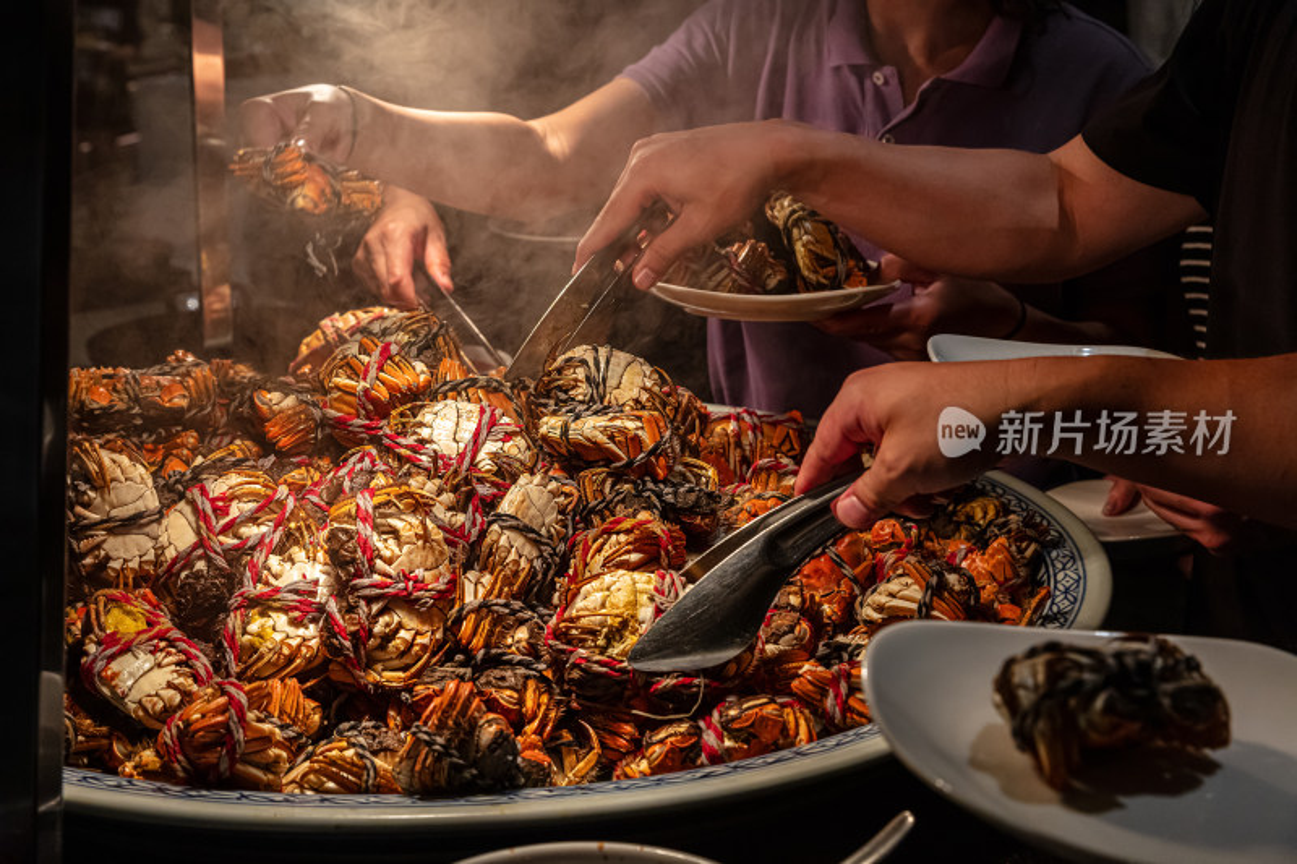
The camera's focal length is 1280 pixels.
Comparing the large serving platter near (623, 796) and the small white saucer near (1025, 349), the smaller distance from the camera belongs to the large serving platter.
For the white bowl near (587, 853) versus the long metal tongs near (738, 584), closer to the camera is the white bowl.
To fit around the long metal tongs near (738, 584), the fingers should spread 5.8 cm.
